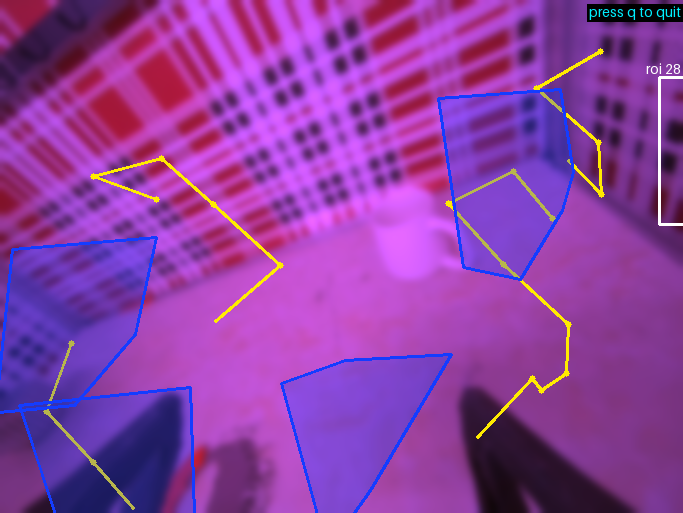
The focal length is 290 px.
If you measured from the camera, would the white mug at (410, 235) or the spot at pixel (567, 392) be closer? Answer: spot at pixel (567, 392)
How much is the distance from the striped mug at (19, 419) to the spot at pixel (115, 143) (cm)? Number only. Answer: 47
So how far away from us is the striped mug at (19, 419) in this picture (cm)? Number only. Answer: 44
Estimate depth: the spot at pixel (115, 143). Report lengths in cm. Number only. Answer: 50
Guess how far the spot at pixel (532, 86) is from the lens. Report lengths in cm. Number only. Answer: 46
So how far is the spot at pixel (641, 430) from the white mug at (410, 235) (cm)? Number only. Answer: 23
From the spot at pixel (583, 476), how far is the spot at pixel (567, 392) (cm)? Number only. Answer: 23
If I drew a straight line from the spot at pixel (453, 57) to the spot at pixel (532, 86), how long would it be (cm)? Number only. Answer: 13
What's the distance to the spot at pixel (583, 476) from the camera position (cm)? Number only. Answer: 7
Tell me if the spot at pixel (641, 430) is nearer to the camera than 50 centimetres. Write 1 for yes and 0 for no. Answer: 1
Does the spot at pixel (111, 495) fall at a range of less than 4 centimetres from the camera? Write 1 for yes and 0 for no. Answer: 0
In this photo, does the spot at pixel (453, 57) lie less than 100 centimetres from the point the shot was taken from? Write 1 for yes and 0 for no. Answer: 1
